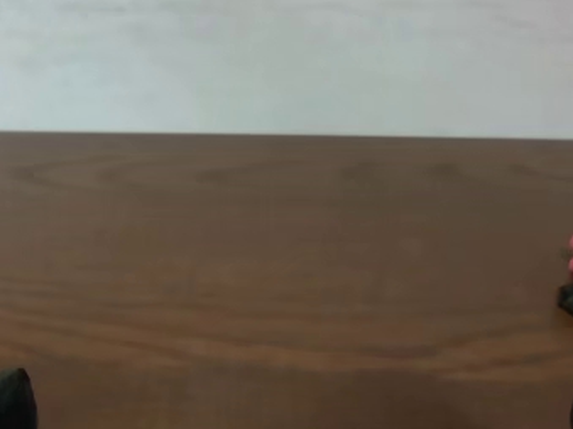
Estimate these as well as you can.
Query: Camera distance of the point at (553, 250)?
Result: 0.416 meters from the camera.
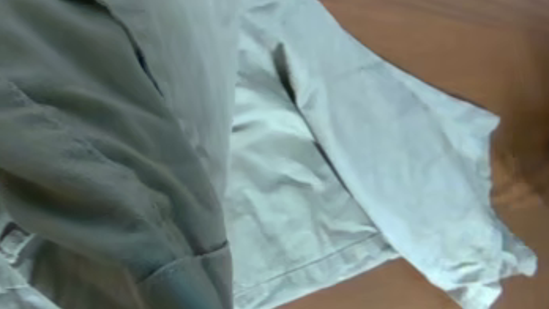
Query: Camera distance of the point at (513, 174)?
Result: 0.580 meters from the camera.
